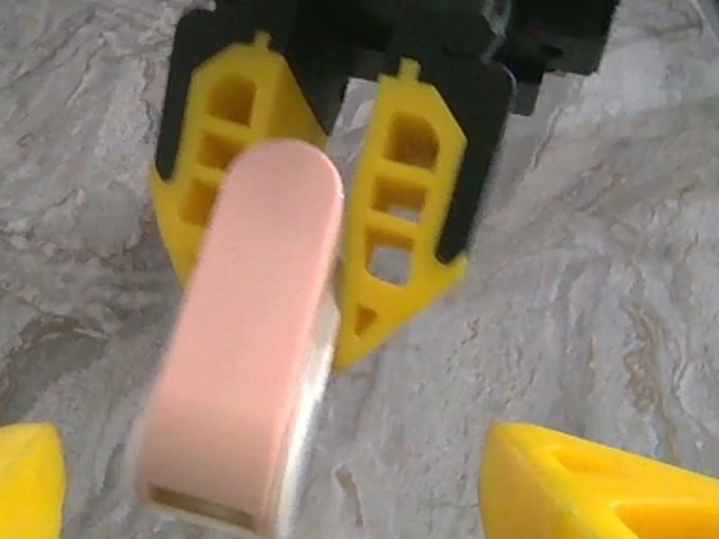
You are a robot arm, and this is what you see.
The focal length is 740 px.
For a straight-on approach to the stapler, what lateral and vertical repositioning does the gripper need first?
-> Left by 3mm; up by 2mm
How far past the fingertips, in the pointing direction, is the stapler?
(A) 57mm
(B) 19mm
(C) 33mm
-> C
